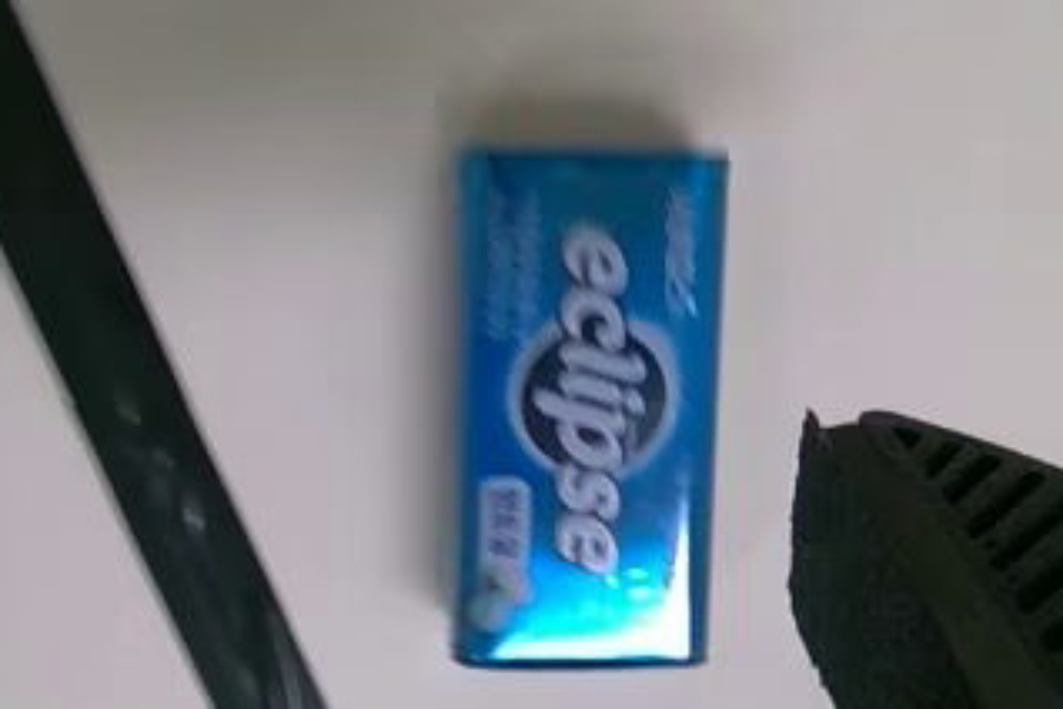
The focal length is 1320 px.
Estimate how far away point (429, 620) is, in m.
0.220
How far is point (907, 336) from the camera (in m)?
0.215
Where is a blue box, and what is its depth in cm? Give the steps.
Pixel: (593, 249)
Edges: (587, 665), (595, 153)
Size in pixels = √((595 - 587)² + (665 - 153)²) = 512 px
Physical size ≈ 7.5 cm
Depth = focal length · physical size / size in pixels = 1320 · 7.5 / 512 = 19.3 cm
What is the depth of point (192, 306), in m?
0.209
